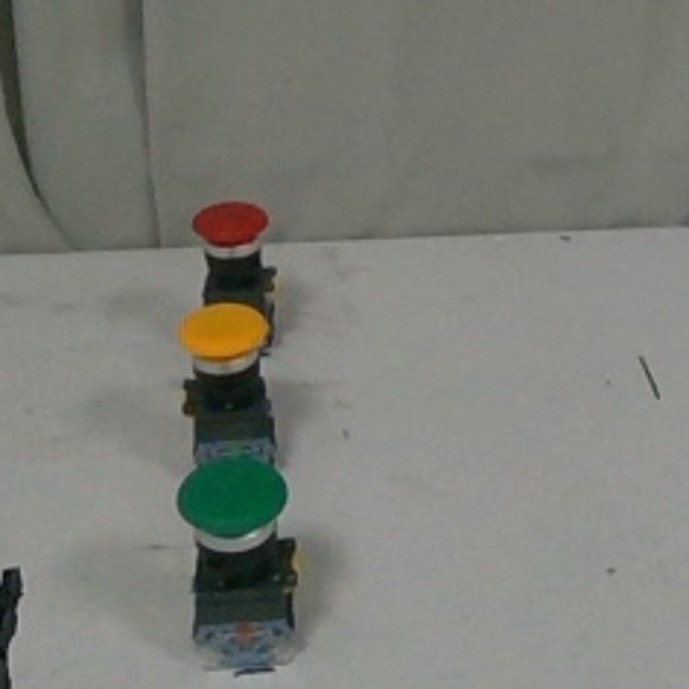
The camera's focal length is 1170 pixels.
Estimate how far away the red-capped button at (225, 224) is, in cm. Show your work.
Actual size ≈ 3.7 cm
Edge pixels: (194, 224), (267, 224)
Size in pixels = 267 - 194 = 73 px
Depth = focal length · actual size / size in pixels = 1170 · 3.7 / 73 = 59.3 cm
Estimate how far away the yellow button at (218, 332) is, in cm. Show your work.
Actual size ≈ 3.7 cm
Edge pixels: (179, 332), (267, 332)
Size in pixels = 267 - 179 = 88 px
Depth = focal length · actual size / size in pixels = 1170 · 3.7 / 88 = 49.2 cm
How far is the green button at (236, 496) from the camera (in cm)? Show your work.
Actual size ≈ 3.7 cm
Edge pixels: (179, 496), (287, 496)
Size in pixels = 287 - 179 = 108 px
Depth = focal length · actual size / size in pixels = 1170 · 3.7 / 108 = 40.1 cm
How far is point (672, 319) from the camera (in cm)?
63.5
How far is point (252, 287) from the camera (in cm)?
59.6
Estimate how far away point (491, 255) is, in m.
0.702
